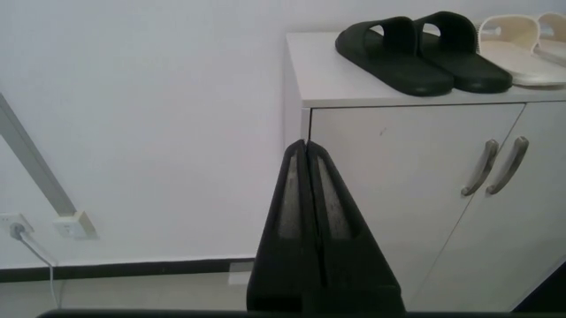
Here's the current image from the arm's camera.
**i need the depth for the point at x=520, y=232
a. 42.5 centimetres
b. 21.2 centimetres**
a.

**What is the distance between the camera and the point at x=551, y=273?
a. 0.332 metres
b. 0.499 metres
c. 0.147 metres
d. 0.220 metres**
b.

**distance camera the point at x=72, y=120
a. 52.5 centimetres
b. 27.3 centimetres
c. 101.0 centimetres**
a.

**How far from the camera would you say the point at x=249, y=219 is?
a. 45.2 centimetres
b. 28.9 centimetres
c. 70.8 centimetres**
c.

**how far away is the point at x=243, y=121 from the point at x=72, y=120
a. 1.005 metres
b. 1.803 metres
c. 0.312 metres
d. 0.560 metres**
c.

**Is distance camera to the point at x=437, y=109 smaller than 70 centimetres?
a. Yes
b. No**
a.

